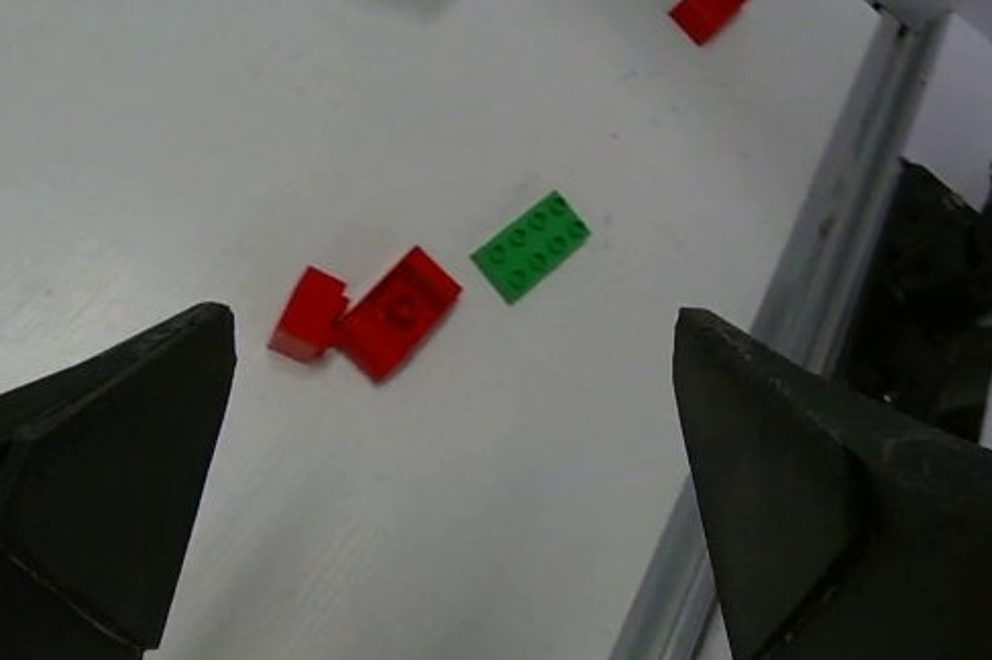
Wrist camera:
Sweeping across the picture rightward, which of the red lego @ x=711, y=5 or the green lego @ x=548, y=233 gets touched first?

the green lego

Listing the red lego @ x=711, y=5 and the green lego @ x=548, y=233 by position from left to right, someone accidentally reversed the order. Which ended up first, the green lego @ x=548, y=233 or the red lego @ x=711, y=5?

the red lego

